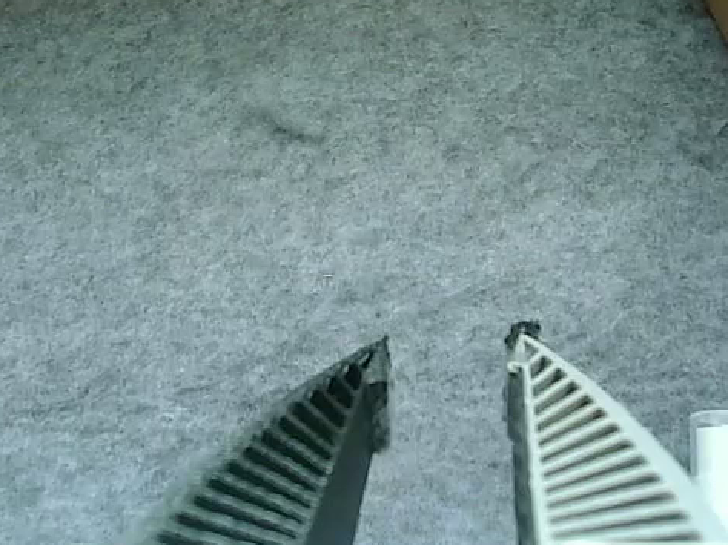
(1) farther from camera: the spot at pixel (433, 353) or the spot at pixel (225, 65)?
Solution: the spot at pixel (225, 65)
(2) Estimate how far the spot at pixel (217, 226) lies from the spot at pixel (5, 112) in the physical scene.
Solution: 0.121 m
(3) Can you measure the spot at pixel (347, 34) to the spot at pixel (225, 65)?
Solution: 0.053 m
